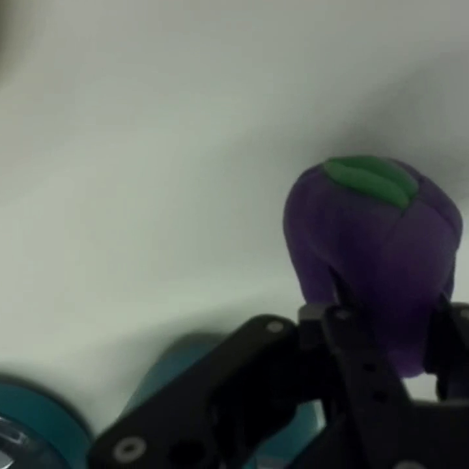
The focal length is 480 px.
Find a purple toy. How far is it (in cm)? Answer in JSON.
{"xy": [374, 234], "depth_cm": 14.1}
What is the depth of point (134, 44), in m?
0.210
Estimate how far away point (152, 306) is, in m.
0.270
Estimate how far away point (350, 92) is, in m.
0.206
